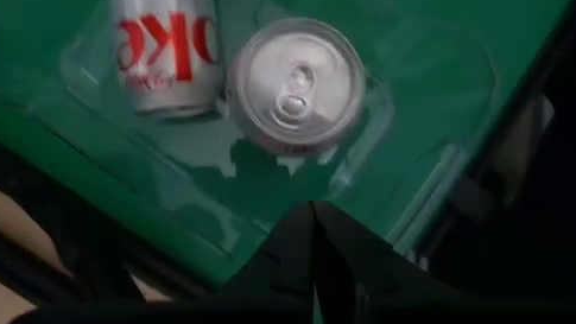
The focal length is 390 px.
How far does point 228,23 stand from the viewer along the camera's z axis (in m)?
0.29

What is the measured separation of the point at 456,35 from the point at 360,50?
8.3cm

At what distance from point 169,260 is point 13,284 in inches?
4.27

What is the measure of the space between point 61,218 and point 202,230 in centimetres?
9.8

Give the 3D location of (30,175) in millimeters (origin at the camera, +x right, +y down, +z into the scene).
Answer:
(-187, 10, 270)

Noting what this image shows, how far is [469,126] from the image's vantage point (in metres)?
0.32

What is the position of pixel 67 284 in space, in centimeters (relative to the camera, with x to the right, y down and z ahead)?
(-15.9, 8.8, 27.0)

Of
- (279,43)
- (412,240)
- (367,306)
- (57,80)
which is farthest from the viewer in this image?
(412,240)

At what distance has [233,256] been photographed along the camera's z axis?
0.30m

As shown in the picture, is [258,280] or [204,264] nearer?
[258,280]

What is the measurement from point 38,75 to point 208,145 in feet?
0.45

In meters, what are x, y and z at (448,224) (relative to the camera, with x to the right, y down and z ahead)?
(0.134, 0.052, 0.327)

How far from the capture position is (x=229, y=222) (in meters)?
0.30

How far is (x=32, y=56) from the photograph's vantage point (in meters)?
0.28

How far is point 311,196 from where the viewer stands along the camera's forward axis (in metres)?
0.31

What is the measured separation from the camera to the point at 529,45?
326 millimetres

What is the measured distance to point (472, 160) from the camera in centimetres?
32.3

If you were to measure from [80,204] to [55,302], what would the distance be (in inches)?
2.74

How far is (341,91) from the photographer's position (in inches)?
6.78

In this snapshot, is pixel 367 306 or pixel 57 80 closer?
pixel 367 306

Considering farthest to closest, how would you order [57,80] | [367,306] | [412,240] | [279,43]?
[412,240] → [57,80] → [279,43] → [367,306]

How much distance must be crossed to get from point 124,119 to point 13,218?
4.28 inches

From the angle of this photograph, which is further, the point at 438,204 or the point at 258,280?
the point at 438,204
